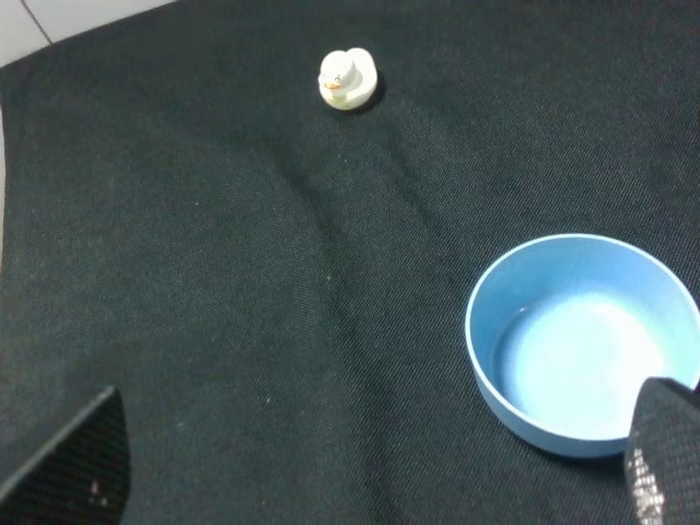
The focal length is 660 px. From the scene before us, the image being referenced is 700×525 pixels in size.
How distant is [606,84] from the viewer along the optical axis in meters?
0.494

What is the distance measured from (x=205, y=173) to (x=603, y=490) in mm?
349

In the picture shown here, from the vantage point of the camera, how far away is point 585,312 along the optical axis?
391 millimetres

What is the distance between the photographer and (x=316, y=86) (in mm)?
546

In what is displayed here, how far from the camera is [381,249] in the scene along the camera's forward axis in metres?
0.448

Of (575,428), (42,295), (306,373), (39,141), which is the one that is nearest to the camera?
(575,428)

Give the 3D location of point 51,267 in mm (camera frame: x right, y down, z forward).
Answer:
(-218, 6, 491)

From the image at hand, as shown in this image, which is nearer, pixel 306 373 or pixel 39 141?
pixel 306 373

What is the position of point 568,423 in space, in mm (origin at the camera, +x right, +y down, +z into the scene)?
(118, 89, 362)

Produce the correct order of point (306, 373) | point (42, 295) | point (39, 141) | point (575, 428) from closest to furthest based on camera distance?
point (575, 428), point (306, 373), point (42, 295), point (39, 141)

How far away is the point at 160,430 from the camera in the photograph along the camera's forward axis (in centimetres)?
40.6

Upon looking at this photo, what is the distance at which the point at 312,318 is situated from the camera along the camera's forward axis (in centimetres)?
42.8

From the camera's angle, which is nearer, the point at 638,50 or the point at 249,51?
the point at 638,50

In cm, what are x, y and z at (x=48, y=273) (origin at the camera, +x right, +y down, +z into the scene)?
(-21.9, 1.1, 48.8)

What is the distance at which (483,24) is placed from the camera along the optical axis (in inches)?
21.70

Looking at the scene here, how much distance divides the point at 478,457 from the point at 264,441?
4.84 inches

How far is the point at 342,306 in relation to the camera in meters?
0.429

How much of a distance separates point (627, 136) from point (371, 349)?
0.235 metres

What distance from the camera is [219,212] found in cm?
49.1

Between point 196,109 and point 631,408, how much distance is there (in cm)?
39.8

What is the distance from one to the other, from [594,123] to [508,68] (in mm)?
85

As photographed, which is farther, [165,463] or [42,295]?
[42,295]

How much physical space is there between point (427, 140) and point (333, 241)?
10.8 centimetres
